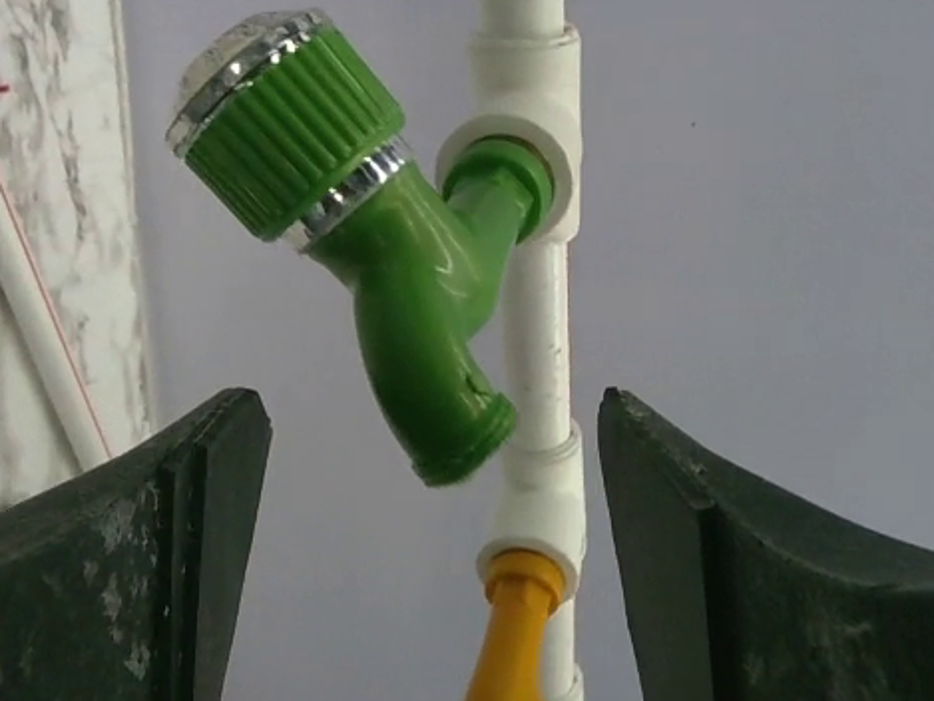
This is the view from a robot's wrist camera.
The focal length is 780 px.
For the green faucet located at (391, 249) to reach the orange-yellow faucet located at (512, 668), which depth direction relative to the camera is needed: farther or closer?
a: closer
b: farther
b
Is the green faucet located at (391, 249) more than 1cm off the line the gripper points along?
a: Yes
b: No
a
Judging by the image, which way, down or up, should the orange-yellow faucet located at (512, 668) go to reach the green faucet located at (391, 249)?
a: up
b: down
a
